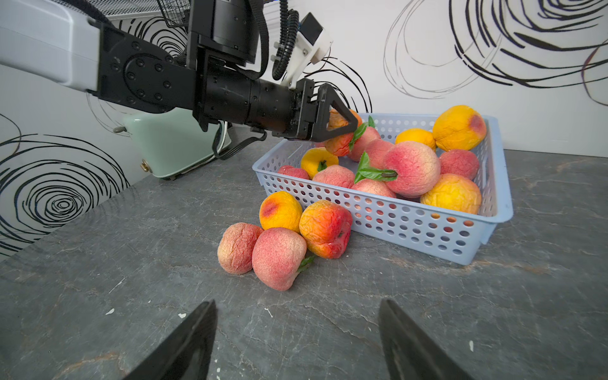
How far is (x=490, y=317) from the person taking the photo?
213 millimetres

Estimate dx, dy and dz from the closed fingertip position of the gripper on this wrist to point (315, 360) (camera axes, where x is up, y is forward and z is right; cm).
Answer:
(-11.0, 11.8, 1.8)

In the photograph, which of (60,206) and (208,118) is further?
(60,206)

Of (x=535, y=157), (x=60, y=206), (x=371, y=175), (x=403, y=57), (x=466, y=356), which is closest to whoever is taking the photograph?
(x=466, y=356)

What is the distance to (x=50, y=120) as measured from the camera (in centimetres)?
51.3

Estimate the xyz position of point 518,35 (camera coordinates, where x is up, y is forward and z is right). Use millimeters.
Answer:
(249, 370, 387)

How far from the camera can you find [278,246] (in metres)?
0.243

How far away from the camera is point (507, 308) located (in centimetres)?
21.7

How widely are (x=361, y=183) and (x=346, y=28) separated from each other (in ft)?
1.332

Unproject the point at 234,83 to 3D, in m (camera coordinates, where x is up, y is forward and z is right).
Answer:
(0.109, 0.236, -0.070)

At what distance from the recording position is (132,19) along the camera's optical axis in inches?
23.69

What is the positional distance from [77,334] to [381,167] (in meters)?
0.459

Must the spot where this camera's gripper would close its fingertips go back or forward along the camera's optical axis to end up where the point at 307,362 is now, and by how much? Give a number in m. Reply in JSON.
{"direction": "forward", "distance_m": 0.118}

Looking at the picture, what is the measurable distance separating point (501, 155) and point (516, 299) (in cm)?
16.1

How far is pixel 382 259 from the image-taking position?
28.5 cm

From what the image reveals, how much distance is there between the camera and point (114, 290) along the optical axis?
327 mm

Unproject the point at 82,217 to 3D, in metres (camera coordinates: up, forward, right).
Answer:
(-0.064, 0.518, -0.524)

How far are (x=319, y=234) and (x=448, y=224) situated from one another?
14.2cm

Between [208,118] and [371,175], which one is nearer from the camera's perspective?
[208,118]

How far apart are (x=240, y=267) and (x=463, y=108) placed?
16.01 inches

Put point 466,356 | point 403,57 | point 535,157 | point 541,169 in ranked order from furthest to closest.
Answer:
point 403,57
point 535,157
point 541,169
point 466,356

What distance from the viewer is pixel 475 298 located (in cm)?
22.8

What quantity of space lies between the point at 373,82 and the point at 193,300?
0.567 metres

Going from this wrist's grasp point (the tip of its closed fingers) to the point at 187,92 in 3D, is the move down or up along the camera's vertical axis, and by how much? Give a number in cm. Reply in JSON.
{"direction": "up", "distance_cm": 14.0}

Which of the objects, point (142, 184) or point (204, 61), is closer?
point (204, 61)

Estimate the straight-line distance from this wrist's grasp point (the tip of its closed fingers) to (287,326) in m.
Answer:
0.177

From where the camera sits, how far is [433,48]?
43.9 centimetres
